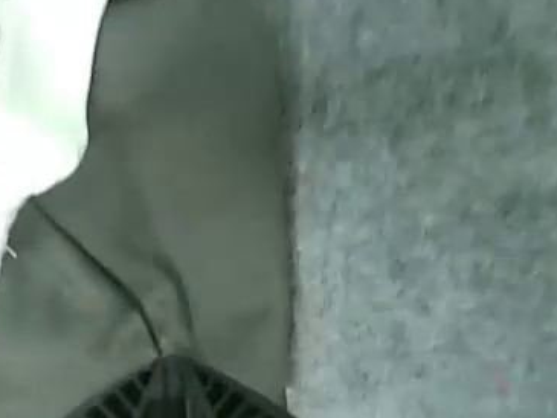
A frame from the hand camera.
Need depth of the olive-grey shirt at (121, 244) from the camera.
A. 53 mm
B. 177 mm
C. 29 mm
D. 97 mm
B. 177 mm

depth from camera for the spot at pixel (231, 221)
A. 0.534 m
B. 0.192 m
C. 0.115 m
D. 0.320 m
B. 0.192 m

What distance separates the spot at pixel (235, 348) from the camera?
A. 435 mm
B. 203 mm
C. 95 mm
B. 203 mm

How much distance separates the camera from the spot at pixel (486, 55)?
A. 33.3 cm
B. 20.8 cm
B. 20.8 cm

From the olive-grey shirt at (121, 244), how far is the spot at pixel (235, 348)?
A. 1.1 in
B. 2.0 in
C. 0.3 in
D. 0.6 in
B. 2.0 in

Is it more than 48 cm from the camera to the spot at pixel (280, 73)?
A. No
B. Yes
A. No

